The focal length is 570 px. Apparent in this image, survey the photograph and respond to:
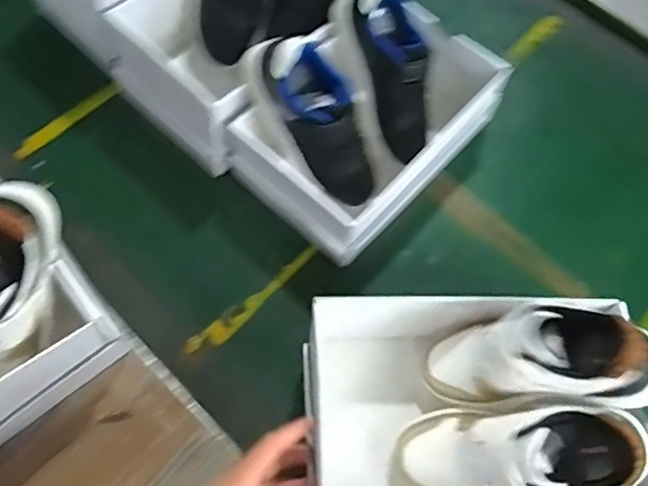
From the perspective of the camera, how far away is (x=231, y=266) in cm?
81.1

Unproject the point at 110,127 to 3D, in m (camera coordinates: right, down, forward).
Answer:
(-0.283, -0.154, 0.764)

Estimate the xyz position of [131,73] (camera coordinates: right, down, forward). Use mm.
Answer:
(-252, -223, 750)

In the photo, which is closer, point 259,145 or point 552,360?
point 552,360

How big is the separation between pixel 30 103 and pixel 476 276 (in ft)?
2.40

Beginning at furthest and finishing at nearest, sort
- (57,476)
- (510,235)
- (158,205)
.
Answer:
(158,205) > (510,235) > (57,476)

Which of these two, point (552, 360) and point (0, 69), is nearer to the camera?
point (552, 360)

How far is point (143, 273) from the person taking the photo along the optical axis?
77.8 cm

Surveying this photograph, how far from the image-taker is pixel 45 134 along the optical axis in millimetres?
747

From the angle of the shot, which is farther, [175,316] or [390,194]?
[175,316]

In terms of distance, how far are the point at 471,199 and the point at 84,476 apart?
53.4cm

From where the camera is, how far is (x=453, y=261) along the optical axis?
27.41 inches

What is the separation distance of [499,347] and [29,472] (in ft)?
1.53

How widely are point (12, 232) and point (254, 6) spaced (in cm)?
41.3

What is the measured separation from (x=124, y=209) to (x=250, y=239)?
17.6 cm

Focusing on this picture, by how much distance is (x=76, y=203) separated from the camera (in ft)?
2.46

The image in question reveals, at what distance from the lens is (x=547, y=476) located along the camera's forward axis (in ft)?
1.44

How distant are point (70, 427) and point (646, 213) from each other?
746mm

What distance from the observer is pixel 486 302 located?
521mm

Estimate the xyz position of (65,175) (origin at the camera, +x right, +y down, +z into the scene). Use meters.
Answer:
(-0.333, -0.088, 0.743)

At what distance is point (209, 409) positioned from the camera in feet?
1.95

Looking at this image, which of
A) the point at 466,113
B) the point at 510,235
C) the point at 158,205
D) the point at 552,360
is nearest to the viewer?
the point at 552,360

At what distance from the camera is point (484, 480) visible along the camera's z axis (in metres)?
0.47
